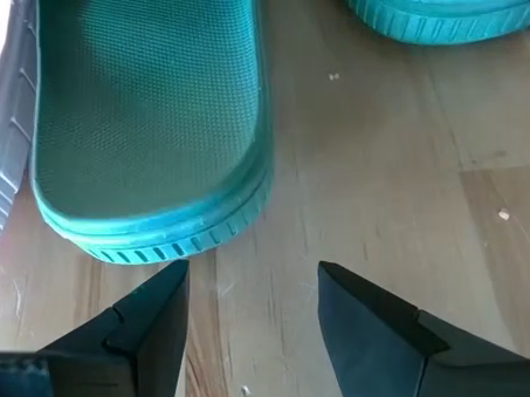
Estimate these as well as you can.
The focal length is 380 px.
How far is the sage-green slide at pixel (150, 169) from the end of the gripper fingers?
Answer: 4.6 cm.
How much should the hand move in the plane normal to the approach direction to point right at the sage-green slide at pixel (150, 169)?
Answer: Left by 3.3 cm, then up by 2.9 cm.
